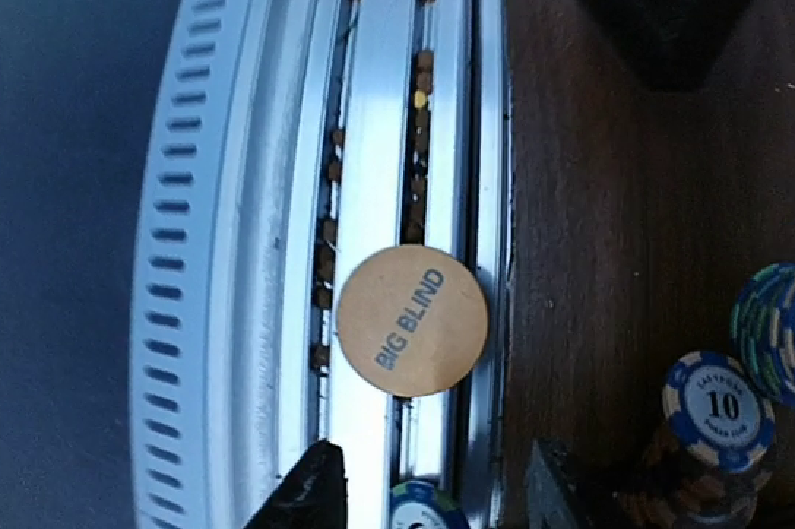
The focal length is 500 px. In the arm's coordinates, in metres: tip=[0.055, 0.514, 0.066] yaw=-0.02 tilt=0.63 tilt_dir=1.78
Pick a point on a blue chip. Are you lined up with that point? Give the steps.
Blue chip: pixel (427, 522)
Where the gripper would land, going straight down: (466, 407)
Gap right in the picture ≈ -0.012 m
Gap up in the picture ≈ -0.039 m
Picture right, in the arm's axes = (cos(yaw), sin(yaw)) = (cos(-0.02), sin(-0.02)) = (1.000, -0.020)
Picture up, in the arm's axes = (-sin(yaw), cos(yaw)) = (0.020, 1.000)
Move = gap right * picture right + gap up * picture up = -0.012 * (1.000, -0.020) + (-0.039) * (0.020, 1.000) = (-0.013, -0.039) m
New position = tip + move = (0.055, 0.514) + (-0.013, -0.039) = (0.042, 0.475) m
Length of the move = sqrt((-0.013)^2 + (-0.039)^2) = 0.041 m
Lined up (within 0.02 m)? 0.041 >= 0.02, so no
